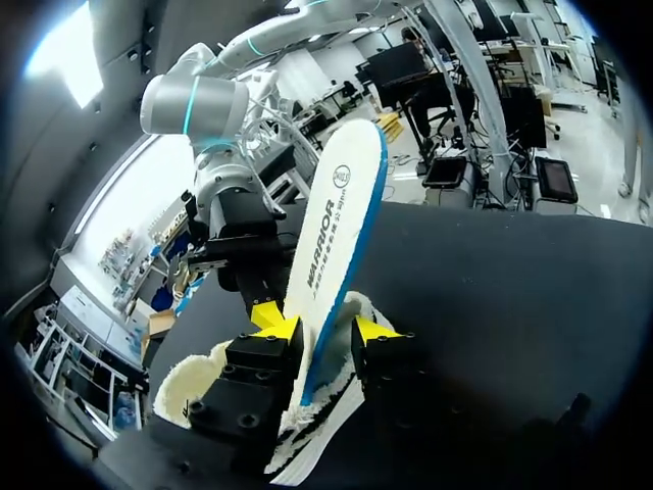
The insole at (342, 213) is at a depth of 9.8 centimeters.
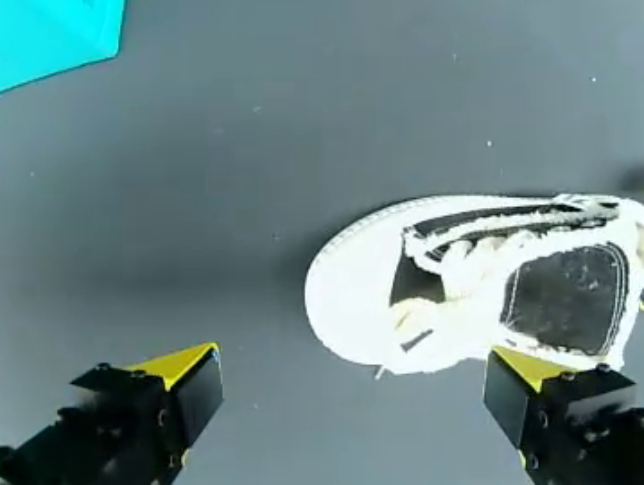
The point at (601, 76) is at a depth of 23.2 centimeters.
